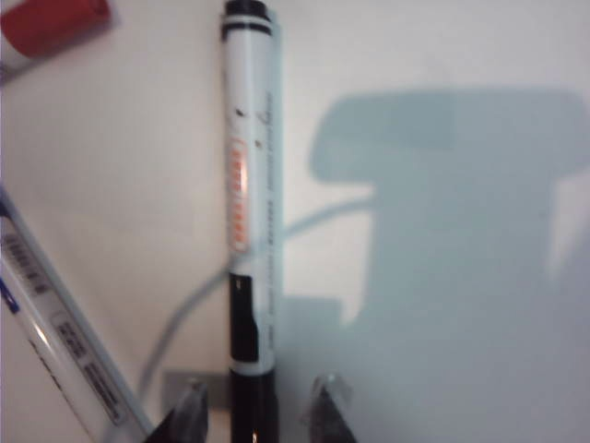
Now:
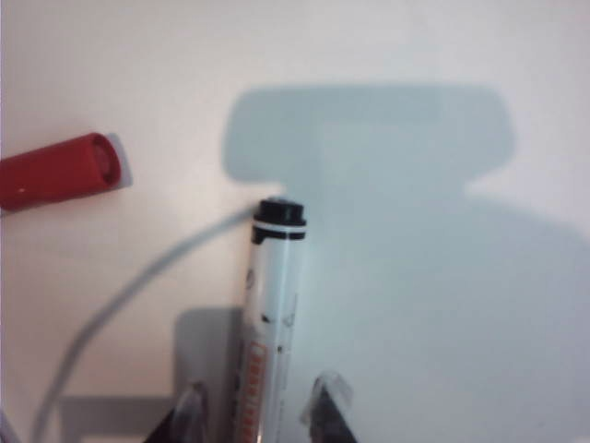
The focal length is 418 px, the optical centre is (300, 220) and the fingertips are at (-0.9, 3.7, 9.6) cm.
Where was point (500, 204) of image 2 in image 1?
out of view
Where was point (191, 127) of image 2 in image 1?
out of view
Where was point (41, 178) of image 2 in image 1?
[44, 21]
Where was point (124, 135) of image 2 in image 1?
out of view
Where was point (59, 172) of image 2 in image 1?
[58, 12]
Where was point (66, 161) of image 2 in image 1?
[63, 1]
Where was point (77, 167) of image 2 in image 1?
[72, 5]
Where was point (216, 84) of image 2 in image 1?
out of view
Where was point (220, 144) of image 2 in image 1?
out of view
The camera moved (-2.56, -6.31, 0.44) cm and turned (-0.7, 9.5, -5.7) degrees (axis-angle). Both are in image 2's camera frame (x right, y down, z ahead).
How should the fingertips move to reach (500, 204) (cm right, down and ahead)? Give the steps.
Same point in image 1: out of view, so can't triangulate
Depth by eye ≈ 12.5 cm
Right of the camera = (x - centre x) × depth / focal length = (500 - 300) × 12.5 / 418 = 6.0 cm
Down from the camera = (y - centre y) × depth / focal length = (204 - 220) × 12.5 / 418 = -0.5 cm
From the fingertips = (right, down, depth) - fingertips = (6.0, -0.5, 12.5) - (-0.9, 3.7, 9.6) = (6.9, -4.2, 2.9) cm
Between the fingers? no
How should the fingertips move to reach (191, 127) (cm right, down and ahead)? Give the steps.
Same point in image 1: out of view, so can't triangulate
Depth by eye ≈ 12.3 cm
Right of the camera = (x - centre x) × depth / focal length = (191 - 300) × 12.3 / 418 = -3.2 cm
Down from the camera = (y - centre y) × depth / focal length = (127 - 220) × 12.3 / 418 = -2.7 cm
From the fingertips = (right, down, depth) - fingertips = (-3.2, -2.7, 12.3) - (-0.9, 3.7, 9.6) = (-2.3, -6.4, 2.7) cm
Between the fingers? no
